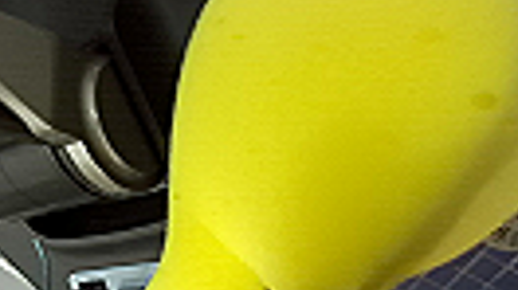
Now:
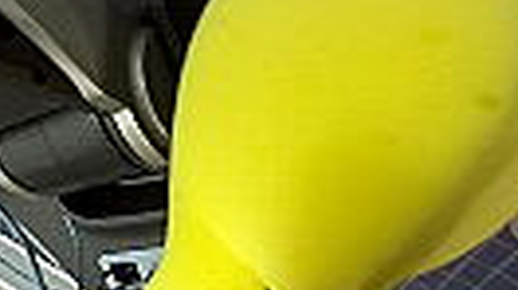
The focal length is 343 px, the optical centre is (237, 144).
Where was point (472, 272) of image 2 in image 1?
[441, 274]
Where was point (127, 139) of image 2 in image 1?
[80, 167]
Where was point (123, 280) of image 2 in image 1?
out of view
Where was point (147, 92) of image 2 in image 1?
[99, 123]
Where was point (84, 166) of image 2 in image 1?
[41, 194]
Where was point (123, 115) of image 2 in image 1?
[76, 147]
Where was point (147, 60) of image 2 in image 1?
[99, 91]
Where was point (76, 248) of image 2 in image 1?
[45, 268]
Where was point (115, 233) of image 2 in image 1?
[83, 252]
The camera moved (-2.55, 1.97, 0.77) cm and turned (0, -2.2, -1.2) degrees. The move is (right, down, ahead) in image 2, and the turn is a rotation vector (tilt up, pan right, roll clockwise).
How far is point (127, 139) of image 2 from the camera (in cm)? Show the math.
In image 1: (80, 167)
Lens distortion: small
With the camera's turn undone = (80, 167) rotated by (0, 2.2, 1.2) degrees = (95, 164)
Shift in x = 95 - 127 = -32 px
Pixels from centre = 95 - 237 = -142 px
Depth = (focal length × move right - pixels from centre × move ahead) / shift = (343 × (-2.55) - (-142) × 0.77) / (-32) = (-874.65 - (-109.34)) / (-32) = -765.31 / (-32) = 23.9 cm
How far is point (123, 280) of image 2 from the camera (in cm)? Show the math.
In image 1: out of view, so can't triangulate
Estimated depth ≈ 41.6 cm
